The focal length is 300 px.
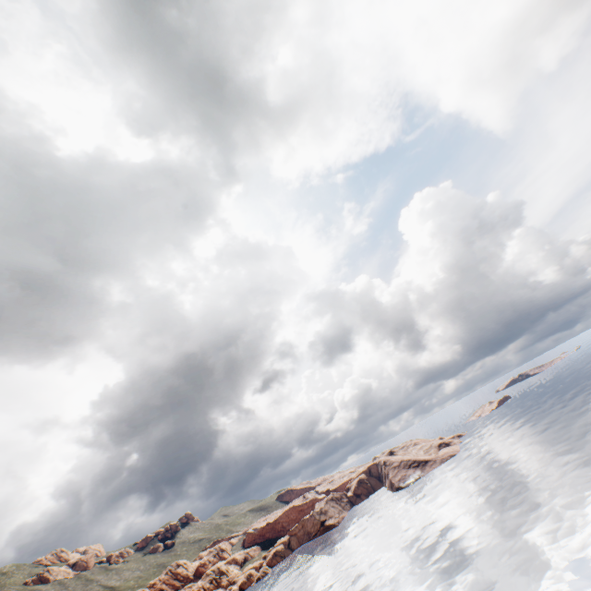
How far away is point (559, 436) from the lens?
72250 millimetres

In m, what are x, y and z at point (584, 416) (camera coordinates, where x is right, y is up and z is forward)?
(74.03, -30.82, 75.56)

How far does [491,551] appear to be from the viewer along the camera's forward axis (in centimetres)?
4319

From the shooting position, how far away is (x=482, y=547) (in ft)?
149

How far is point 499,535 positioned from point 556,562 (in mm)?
13500

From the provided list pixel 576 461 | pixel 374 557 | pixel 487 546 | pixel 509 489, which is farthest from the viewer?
pixel 374 557

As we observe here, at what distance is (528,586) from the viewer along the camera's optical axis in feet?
109

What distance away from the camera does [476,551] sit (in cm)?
4531

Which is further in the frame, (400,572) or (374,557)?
(374,557)

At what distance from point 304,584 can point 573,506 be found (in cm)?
6306

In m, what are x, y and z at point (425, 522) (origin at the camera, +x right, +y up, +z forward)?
(29.61, -51.74, 67.44)

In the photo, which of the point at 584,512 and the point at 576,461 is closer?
the point at 584,512

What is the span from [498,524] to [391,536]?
30786mm

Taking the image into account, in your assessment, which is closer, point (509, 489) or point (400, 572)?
point (400, 572)

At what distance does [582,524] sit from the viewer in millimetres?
38156

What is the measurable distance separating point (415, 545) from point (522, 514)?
73.1ft

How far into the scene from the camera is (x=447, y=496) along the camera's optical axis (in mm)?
75562

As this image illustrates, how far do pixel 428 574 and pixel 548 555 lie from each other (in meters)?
18.8

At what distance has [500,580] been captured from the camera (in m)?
36.7

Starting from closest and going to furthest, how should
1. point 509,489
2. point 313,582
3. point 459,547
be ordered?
1. point 459,547
2. point 509,489
3. point 313,582

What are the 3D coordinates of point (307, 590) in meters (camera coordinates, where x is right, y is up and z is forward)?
(2.84, -67.27, 67.38)

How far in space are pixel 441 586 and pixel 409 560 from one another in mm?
14775

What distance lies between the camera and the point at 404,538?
6494 centimetres
